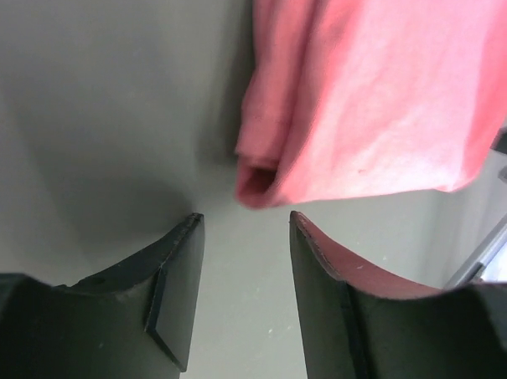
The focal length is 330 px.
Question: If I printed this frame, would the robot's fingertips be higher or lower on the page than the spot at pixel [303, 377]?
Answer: Higher

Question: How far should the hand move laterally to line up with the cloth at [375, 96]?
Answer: Right by 0.063 m

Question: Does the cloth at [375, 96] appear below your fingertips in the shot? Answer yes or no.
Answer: No

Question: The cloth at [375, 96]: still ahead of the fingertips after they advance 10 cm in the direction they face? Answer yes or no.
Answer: No

